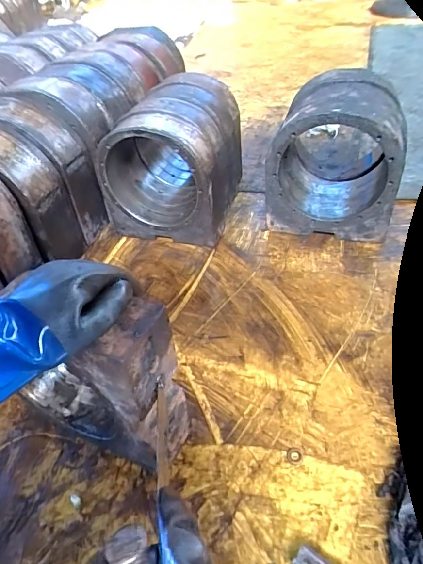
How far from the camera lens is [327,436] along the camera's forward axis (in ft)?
1.729

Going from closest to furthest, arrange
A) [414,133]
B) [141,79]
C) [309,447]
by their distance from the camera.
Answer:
[309,447]
[141,79]
[414,133]

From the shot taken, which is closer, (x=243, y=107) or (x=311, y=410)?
(x=311, y=410)

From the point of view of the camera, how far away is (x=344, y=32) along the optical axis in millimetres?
2379

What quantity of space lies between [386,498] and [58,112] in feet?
2.836

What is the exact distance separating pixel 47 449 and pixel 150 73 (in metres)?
0.926

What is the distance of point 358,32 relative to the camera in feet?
7.630

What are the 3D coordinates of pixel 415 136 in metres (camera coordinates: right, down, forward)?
(0.622, -0.441, 1.171)

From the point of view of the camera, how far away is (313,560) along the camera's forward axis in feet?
1.346

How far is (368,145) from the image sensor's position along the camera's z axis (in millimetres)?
1140

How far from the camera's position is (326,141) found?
1157 mm

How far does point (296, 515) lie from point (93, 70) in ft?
3.110

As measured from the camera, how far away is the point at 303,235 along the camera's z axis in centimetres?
84.2

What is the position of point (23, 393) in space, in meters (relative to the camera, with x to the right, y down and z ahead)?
(-0.269, 0.159, 0.552)

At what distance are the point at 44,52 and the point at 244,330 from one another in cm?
98.4

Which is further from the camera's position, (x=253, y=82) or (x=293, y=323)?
(x=253, y=82)

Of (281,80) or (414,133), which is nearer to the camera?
(414,133)

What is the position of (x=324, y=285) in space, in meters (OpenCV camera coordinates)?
(0.213, 0.006, 0.729)

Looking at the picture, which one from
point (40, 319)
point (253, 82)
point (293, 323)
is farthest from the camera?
point (253, 82)

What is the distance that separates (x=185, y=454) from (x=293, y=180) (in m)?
0.597

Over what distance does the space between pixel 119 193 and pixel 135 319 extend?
523 mm

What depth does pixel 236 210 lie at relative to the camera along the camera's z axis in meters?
0.953

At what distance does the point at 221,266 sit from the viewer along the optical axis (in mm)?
799
